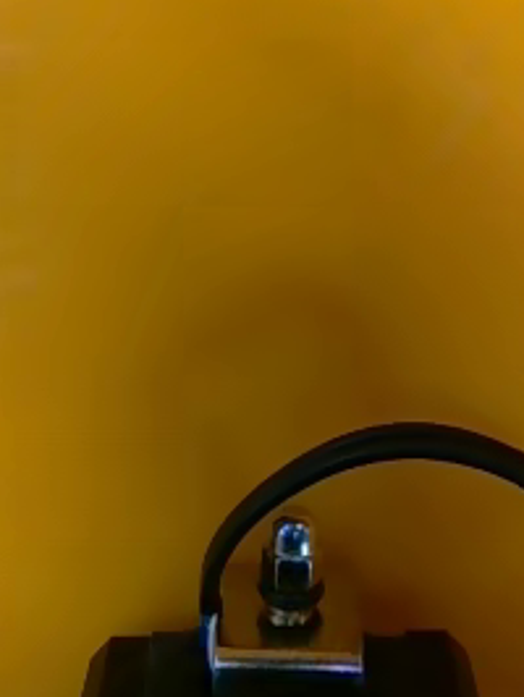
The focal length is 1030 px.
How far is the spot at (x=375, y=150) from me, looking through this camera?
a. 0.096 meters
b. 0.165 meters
a
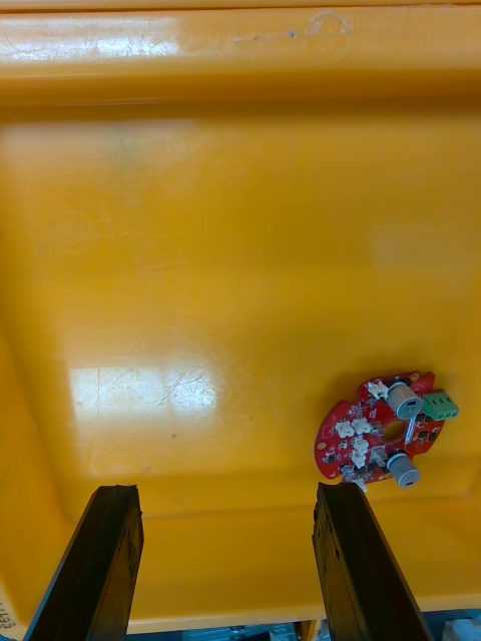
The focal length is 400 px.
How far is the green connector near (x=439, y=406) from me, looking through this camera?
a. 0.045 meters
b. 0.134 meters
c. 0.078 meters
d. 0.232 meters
d
